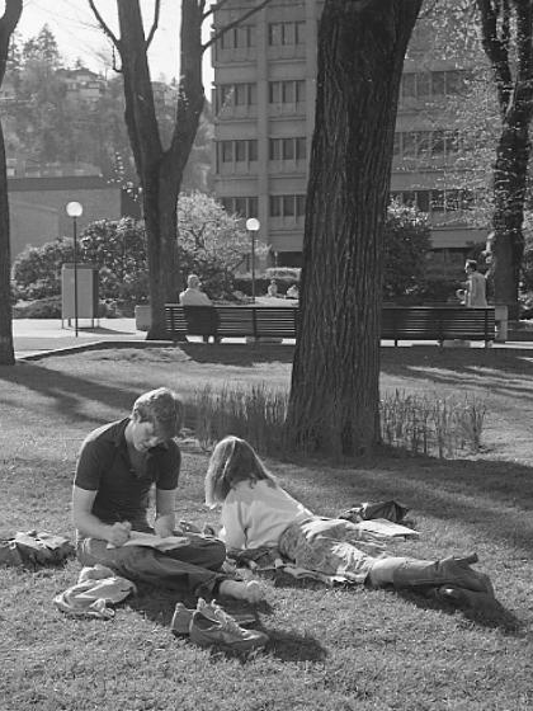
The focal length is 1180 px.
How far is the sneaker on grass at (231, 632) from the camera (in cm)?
468.4
